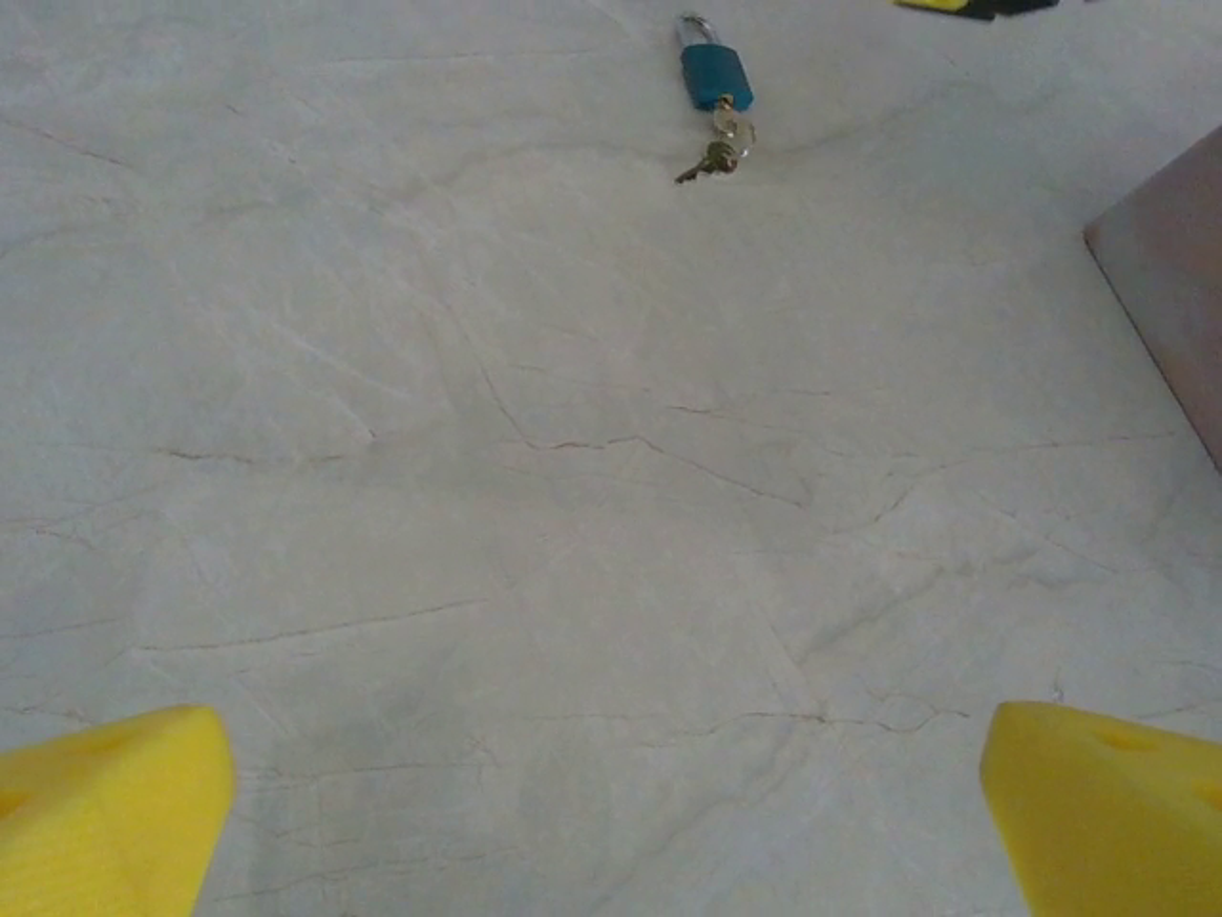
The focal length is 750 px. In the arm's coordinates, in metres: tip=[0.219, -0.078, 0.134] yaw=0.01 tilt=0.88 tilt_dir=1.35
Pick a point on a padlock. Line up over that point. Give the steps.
Padlock: pixel (716, 79)
Going straight down, the gripper lands at: (487, 759)
Error right in the picture ≈ 0.073 m
Error up in the picture ≈ 0.247 m
Picture right, in the arm's axes = (cos(yaw), sin(yaw)) = (cos(0.01), sin(0.01)) = (1.000, 0.010)
Picture up, in the arm's axes = (-sin(yaw), cos(yaw)) = (-0.010, 1.000)
Move = error right · picture right + error up · picture up = 0.073 · (1.000, 0.010) + 0.247 · (-0.010, 1.000) = (0.071, 0.248) m
Goal = tip + move = (0.219, -0.078) + (0.071, 0.248) = (0.290, 0.170) m
Distance to move = √(0.071² + 0.248²) = 0.258 m
Already lined up (within 0.02 m)? 0.258 ≥ 0.02, so no
